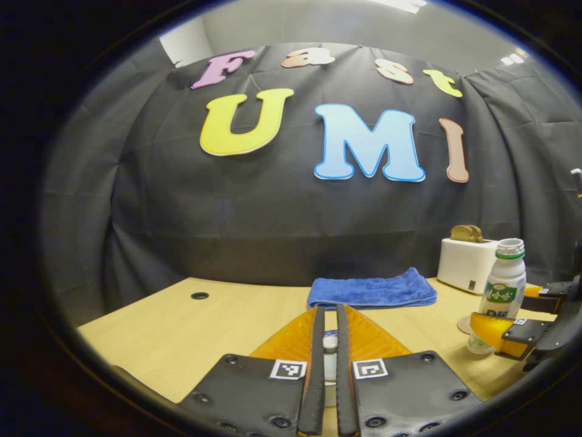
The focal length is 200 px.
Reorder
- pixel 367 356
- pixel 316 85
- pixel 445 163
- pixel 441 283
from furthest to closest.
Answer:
1. pixel 316 85
2. pixel 445 163
3. pixel 441 283
4. pixel 367 356

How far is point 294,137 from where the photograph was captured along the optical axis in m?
0.597

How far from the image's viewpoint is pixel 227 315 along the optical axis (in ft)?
1.290

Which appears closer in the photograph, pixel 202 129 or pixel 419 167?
pixel 419 167

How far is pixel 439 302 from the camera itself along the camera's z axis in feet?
1.145

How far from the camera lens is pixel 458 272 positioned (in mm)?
395

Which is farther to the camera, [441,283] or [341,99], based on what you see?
[341,99]

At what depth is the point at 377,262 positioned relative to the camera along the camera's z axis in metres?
0.562

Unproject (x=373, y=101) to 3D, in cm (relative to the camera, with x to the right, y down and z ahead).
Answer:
(29.3, -53.1, 57.8)

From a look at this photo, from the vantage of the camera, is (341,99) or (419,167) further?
(341,99)

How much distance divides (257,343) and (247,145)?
2.049 feet

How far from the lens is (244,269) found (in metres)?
0.613

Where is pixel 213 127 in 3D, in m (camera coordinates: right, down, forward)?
(-0.311, -0.384, 0.621)

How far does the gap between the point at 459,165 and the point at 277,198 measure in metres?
0.716

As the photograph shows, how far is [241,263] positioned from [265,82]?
0.820 metres

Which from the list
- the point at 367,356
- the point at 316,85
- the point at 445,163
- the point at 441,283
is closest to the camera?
the point at 367,356

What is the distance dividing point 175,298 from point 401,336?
22.99 inches

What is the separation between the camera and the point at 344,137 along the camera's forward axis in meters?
0.575

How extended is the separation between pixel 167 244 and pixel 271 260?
1.382 feet

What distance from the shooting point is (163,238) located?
624 mm

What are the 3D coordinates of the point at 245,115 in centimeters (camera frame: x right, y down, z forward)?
(-18.7, -43.2, 62.0)

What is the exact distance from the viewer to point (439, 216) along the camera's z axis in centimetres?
52.9

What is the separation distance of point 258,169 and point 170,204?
0.361 m
